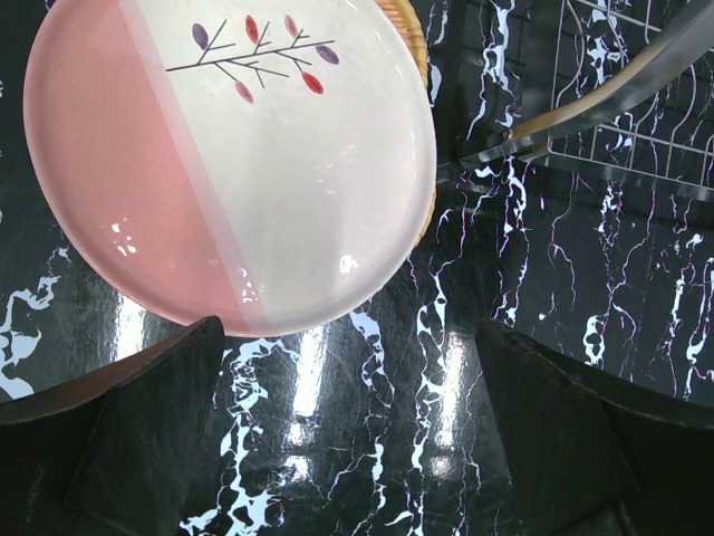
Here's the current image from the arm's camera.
Query: The spot at pixel (153,390) — depth? Report lengths in cm. Number only.
Result: 9.7
Query: From where this photo was taken, how far away is the pink-and-white plate at (224,168)? Report lengths in cm. Number only.
Result: 22.4
Query: What's the depth of the spot at pixel (194,115) in this frame? Report lengths in cm. Number only.
Result: 21.8
